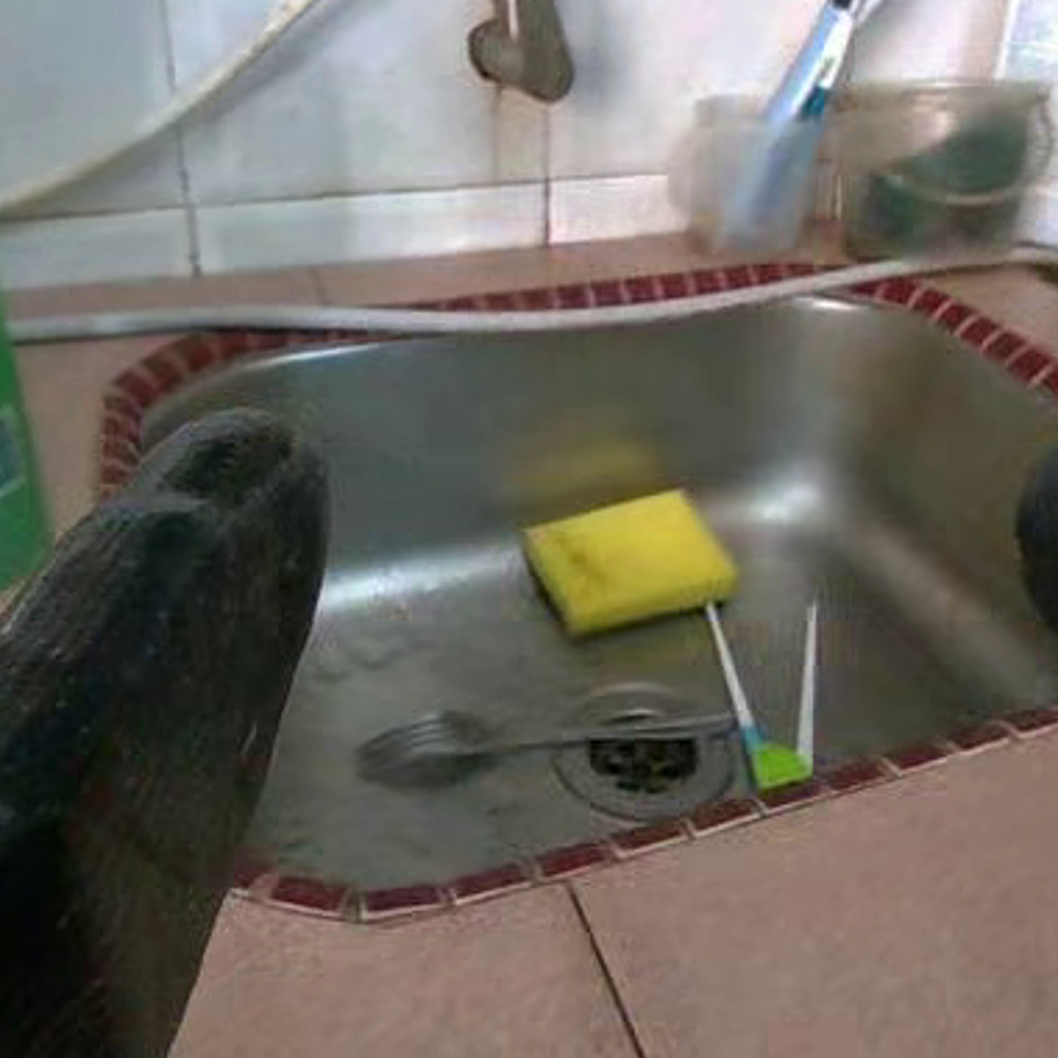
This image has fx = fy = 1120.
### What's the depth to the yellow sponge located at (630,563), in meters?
0.586 m

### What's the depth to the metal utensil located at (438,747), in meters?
0.509 m

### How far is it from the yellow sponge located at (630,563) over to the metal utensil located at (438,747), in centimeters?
13.8 cm

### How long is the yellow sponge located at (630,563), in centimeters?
9.5 cm

